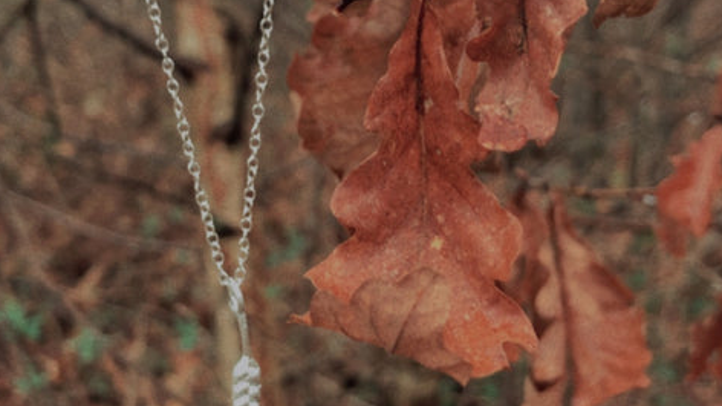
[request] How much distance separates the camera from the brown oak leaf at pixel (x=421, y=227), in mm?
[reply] 201
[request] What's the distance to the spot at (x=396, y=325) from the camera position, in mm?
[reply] 194
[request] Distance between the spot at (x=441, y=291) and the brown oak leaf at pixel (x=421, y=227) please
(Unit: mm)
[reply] 15
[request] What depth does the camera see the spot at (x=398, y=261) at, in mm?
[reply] 198
